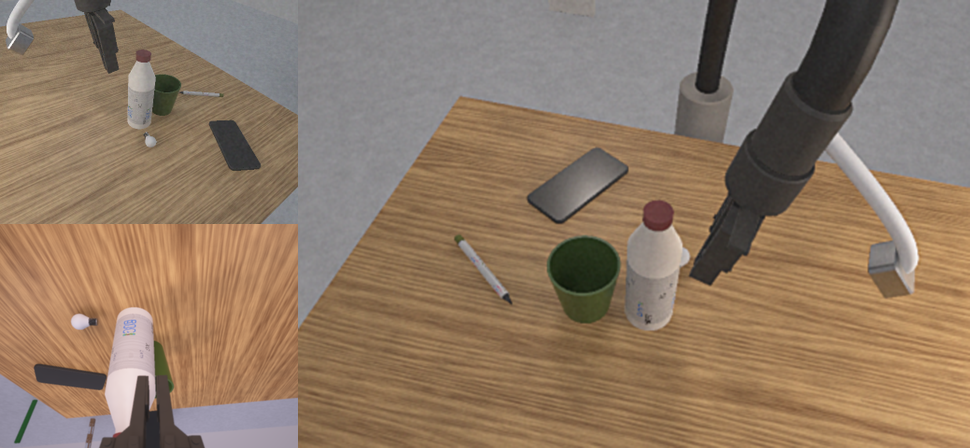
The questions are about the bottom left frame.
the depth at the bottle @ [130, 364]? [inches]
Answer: Approx. 7.9 inches.
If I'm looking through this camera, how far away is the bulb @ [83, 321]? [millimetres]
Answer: Approx. 267 millimetres.
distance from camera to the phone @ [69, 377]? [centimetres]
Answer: Approx. 39.8 centimetres.
